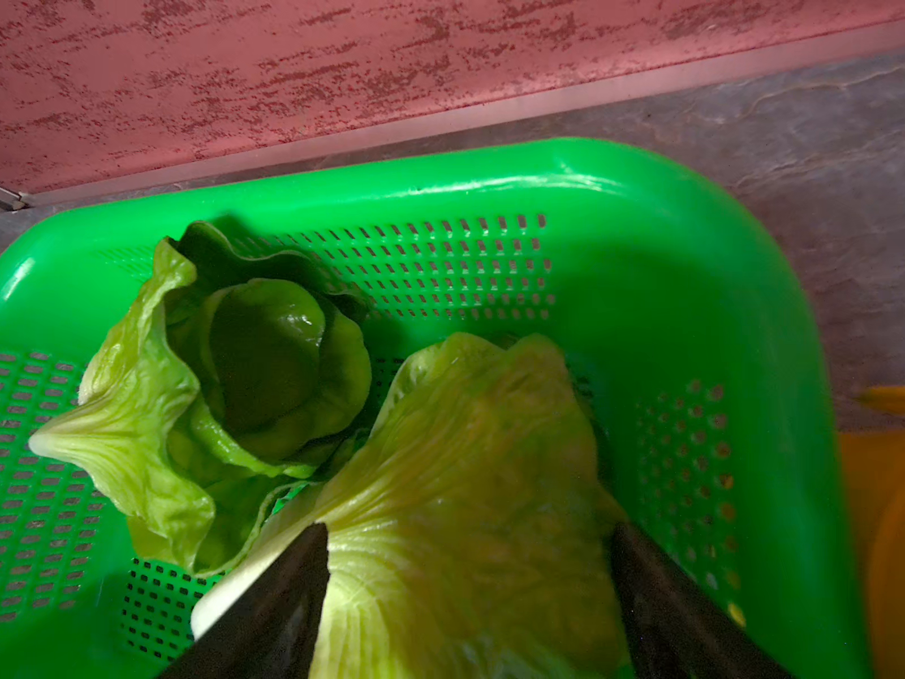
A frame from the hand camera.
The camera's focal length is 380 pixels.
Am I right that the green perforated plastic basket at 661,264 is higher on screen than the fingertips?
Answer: yes
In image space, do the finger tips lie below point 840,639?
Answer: no
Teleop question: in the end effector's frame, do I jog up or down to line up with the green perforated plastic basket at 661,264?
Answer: up
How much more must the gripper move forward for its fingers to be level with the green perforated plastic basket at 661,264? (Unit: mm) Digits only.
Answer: 52
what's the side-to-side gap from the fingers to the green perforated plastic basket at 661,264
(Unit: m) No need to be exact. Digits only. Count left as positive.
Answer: -0.06
